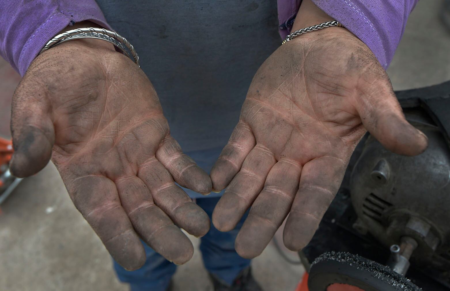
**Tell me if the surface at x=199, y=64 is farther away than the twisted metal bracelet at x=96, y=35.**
yep

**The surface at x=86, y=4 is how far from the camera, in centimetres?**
37.9 cm, roughly.

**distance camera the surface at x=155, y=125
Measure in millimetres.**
384 mm.

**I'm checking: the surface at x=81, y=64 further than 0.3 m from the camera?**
yep

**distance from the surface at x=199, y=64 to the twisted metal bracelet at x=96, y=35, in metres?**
roughly 0.099 m

